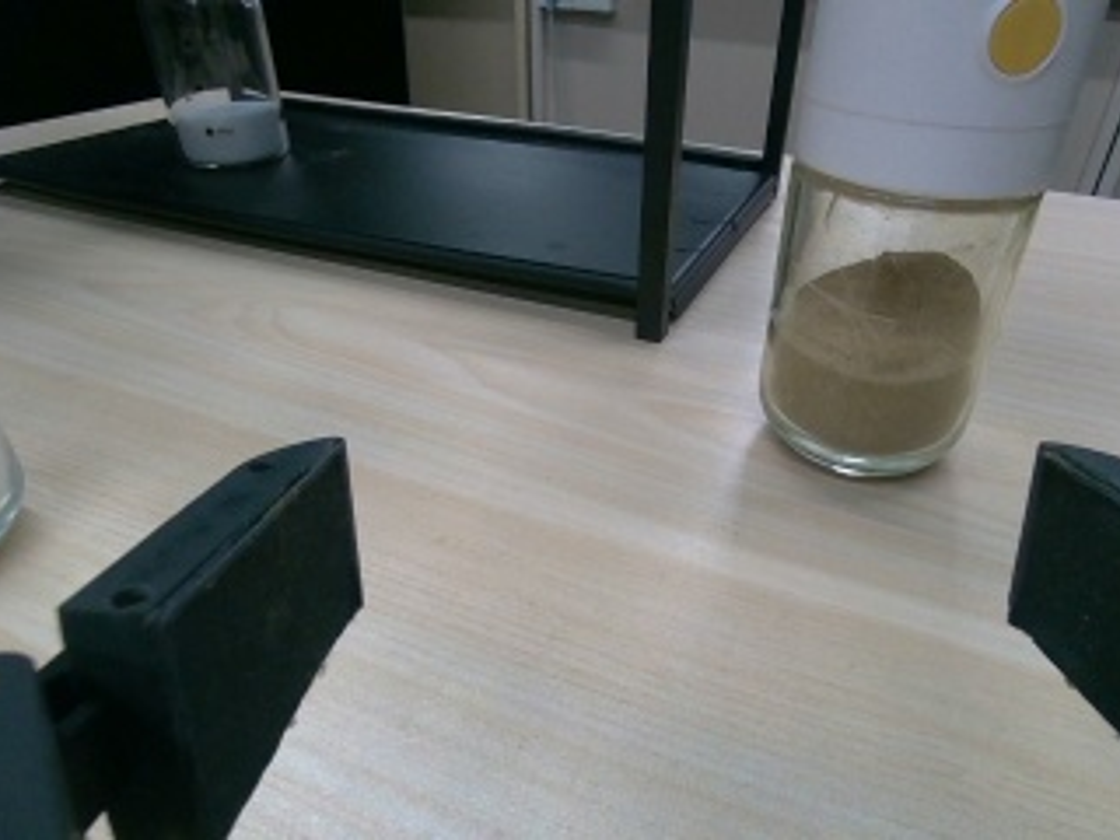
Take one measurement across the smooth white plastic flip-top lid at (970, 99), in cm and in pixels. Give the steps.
Real size ≈ 5.7 cm
Opposite edges: (799, 99), (1072, 99)
Size in pixels = 1072 - 799 = 273 px
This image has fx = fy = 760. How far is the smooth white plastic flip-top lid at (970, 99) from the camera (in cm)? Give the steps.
Distance = focal length * real size / size in pixels = 760 * 5.7 / 273 = 15.9 cm
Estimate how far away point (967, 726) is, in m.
0.150
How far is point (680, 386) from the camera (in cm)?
25.6
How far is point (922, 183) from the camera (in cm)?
16.4
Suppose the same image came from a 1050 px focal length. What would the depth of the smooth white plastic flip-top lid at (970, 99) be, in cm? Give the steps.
Distance = focal length * real size / size in pixels = 1050 * 5.7 / 273 = 21.9 cm
